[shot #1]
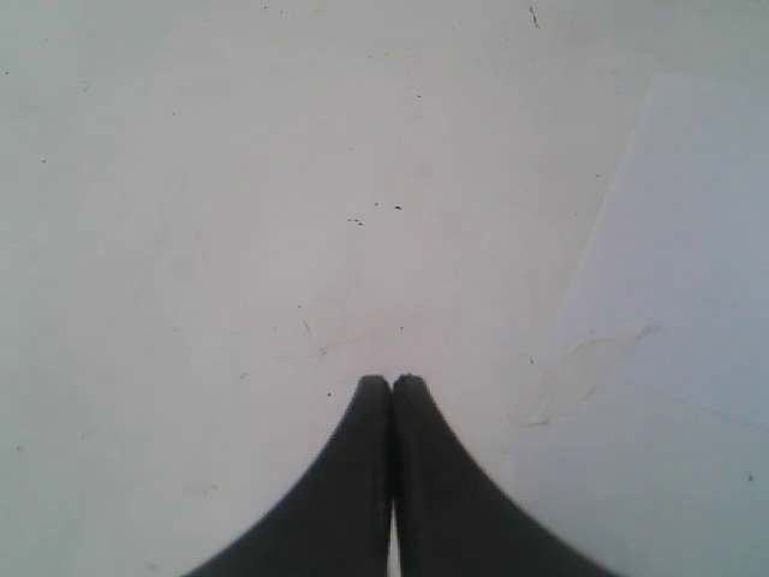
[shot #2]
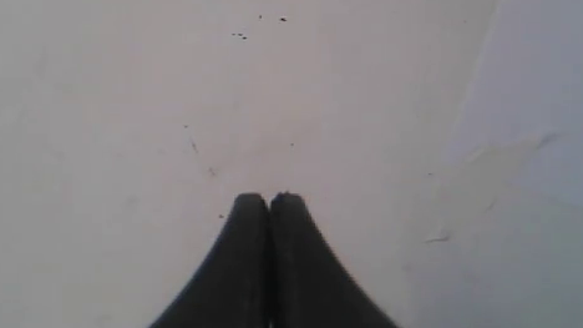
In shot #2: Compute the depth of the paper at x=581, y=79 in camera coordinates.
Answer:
10.6 inches.
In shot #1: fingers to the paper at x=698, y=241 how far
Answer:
8.9 inches.
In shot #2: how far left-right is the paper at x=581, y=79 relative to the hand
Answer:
5.4 inches right.
